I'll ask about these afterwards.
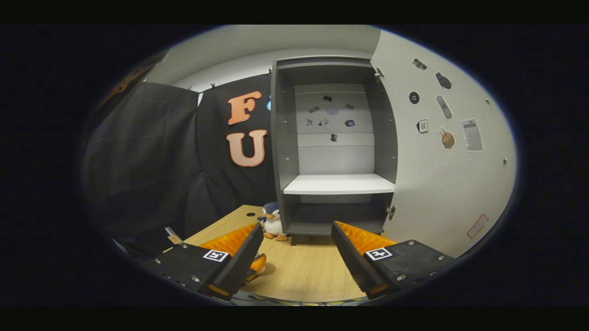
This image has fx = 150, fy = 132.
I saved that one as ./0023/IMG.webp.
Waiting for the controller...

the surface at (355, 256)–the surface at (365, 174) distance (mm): 673
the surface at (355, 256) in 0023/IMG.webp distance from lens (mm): 74
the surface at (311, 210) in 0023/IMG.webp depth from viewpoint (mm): 715
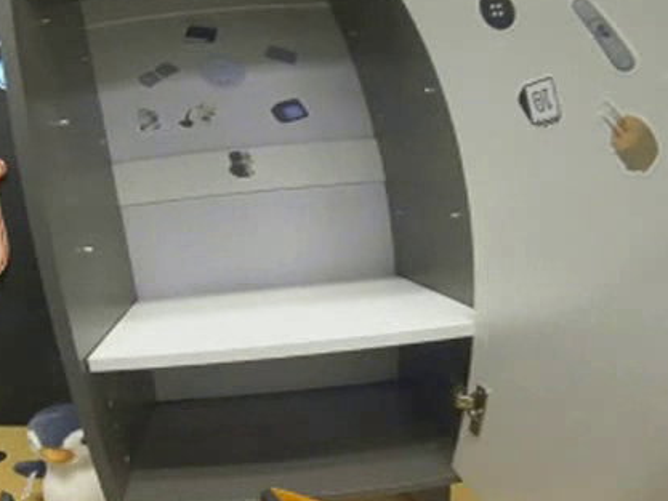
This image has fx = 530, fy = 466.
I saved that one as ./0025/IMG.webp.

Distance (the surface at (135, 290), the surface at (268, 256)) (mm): 207
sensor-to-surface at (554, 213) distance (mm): 357
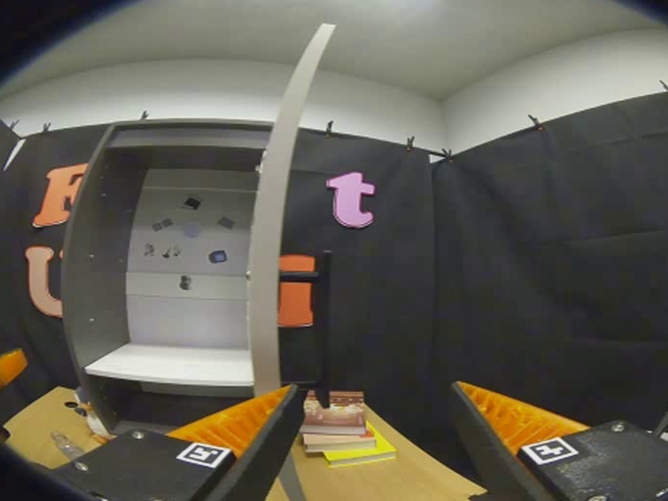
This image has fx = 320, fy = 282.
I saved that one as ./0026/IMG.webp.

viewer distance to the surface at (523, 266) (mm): 862
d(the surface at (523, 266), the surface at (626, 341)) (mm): 440
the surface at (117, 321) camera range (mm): 658
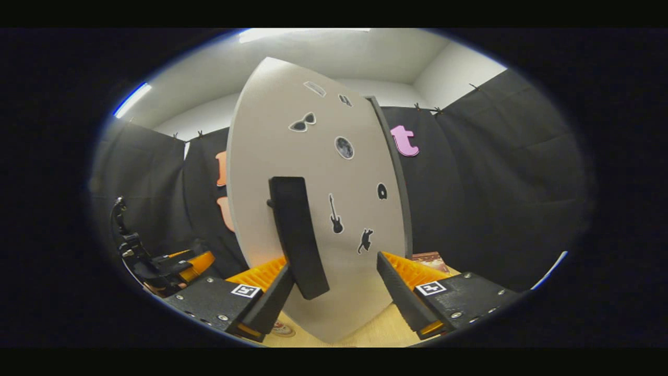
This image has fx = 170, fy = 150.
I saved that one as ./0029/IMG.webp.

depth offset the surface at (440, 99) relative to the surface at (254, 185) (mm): 1210
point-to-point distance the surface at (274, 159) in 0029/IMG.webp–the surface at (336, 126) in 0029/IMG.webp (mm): 115
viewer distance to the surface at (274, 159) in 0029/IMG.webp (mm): 136
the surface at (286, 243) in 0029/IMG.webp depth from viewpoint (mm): 111
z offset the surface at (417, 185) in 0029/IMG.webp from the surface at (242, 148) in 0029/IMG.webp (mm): 733
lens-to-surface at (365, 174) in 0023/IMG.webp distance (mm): 671
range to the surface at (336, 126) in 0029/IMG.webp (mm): 211
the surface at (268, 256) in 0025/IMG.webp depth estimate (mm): 761
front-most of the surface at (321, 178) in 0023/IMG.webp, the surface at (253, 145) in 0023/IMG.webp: surface at (321, 178) in 0023/IMG.webp
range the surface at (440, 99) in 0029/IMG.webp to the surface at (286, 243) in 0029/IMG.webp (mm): 2123
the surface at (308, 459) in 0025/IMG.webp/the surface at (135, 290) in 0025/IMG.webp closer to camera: surface at (308, 459) in 0025/IMG.webp
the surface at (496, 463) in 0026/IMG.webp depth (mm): 63
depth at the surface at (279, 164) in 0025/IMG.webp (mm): 762
